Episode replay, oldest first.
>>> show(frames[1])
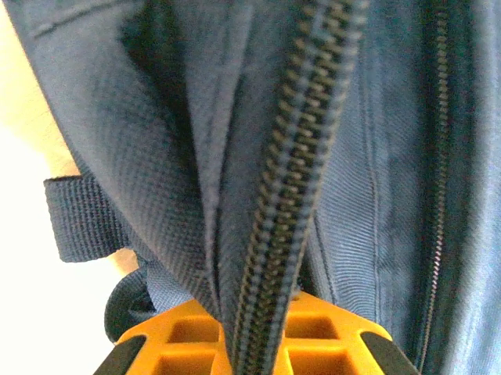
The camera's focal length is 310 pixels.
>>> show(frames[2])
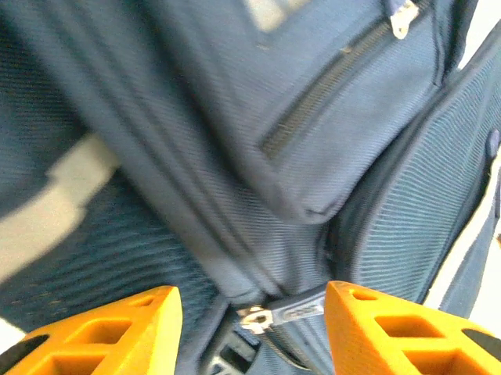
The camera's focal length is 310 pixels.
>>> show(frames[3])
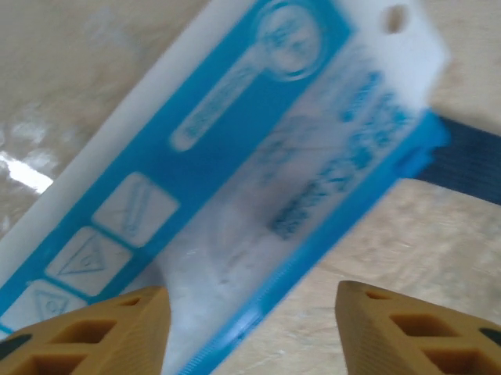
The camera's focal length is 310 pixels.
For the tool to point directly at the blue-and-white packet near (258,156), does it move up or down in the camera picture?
Up.
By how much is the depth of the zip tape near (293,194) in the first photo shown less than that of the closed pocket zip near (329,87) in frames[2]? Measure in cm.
4.4 centimetres.
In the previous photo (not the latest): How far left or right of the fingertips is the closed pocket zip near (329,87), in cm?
Right 2.5 centimetres.
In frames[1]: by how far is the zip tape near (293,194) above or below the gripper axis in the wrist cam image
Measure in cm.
Up 4.7 centimetres.
